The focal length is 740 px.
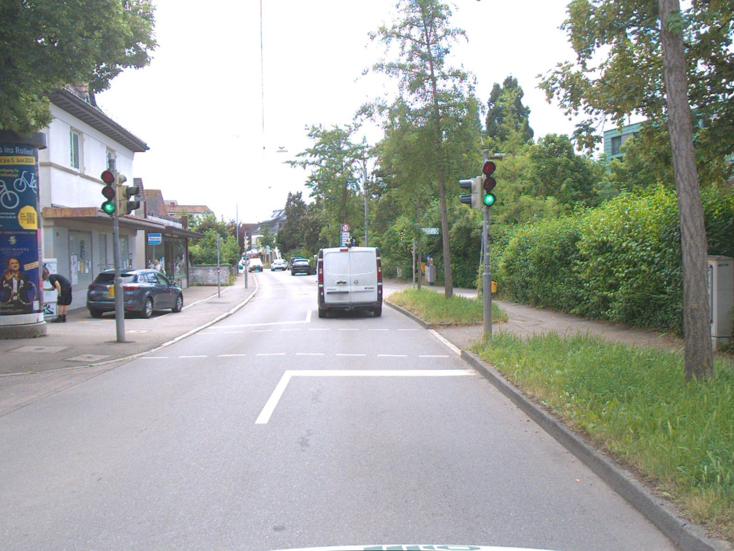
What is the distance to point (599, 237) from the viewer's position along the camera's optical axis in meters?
16.7

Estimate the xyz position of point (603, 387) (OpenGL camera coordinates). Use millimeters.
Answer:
(2271, -1024, -7049)

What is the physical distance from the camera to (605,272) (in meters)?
16.8

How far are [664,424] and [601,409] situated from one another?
3.87 feet

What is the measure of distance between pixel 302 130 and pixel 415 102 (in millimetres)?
37304

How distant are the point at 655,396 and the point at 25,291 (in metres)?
13.2

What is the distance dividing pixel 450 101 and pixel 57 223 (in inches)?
484

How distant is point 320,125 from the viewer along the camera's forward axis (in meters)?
56.3

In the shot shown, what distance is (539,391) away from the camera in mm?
7934

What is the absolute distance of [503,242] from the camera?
3059 centimetres

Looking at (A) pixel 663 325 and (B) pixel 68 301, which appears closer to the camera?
(A) pixel 663 325

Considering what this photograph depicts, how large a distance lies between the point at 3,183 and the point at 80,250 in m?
10.5

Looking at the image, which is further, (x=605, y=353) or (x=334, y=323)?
(x=334, y=323)

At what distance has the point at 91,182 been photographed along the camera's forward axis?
87.1 feet

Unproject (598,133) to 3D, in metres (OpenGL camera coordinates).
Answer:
(3.25, 1.90, -10.32)

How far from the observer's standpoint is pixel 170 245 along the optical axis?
43881 millimetres

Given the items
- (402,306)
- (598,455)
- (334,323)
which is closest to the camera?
(598,455)

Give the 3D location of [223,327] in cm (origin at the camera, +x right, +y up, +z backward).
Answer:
(-383, -131, -1985)

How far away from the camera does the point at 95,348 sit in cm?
1391

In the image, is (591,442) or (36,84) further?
(36,84)

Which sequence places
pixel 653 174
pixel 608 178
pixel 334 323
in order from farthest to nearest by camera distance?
1. pixel 608 178
2. pixel 334 323
3. pixel 653 174

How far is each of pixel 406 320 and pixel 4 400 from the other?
1206cm

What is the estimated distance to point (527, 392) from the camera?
8175mm
